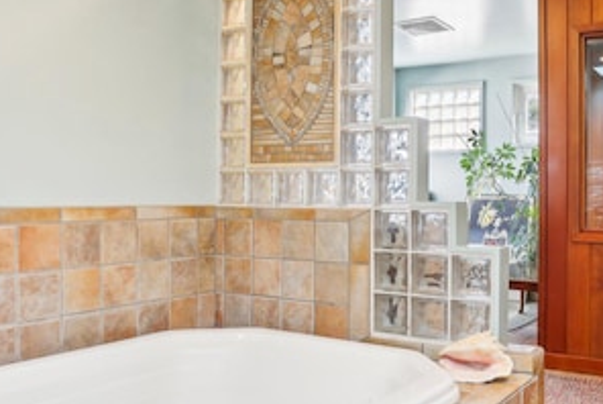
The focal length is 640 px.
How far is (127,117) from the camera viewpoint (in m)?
2.44

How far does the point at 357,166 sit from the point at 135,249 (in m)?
0.87

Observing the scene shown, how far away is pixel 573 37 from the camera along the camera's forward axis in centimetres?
333

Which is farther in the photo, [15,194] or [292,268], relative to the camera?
[292,268]

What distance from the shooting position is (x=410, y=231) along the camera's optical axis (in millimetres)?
2341

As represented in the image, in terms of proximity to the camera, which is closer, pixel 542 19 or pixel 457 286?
pixel 457 286

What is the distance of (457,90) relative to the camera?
251 inches

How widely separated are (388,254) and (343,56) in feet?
2.55

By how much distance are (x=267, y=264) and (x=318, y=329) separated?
13.6 inches

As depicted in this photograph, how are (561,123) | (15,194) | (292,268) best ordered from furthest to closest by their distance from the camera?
1. (561,123)
2. (292,268)
3. (15,194)

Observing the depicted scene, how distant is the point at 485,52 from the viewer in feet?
19.3

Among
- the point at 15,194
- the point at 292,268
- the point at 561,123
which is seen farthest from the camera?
the point at 561,123

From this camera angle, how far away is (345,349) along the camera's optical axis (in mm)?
2081

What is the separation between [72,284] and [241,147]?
88 centimetres

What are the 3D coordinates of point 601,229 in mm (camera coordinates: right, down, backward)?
(1606, 146, -3248)

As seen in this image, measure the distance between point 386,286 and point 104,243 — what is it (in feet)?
3.31

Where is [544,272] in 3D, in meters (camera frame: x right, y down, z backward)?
(1.35, 0.39, -3.40)

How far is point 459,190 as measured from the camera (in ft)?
20.8

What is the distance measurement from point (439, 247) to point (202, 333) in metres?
0.89

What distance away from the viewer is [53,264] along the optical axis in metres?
2.19

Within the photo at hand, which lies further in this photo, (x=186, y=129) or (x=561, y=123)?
(x=561, y=123)

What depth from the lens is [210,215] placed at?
2.77 m

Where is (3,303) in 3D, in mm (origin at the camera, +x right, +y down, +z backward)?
(-879, 303, -2057)
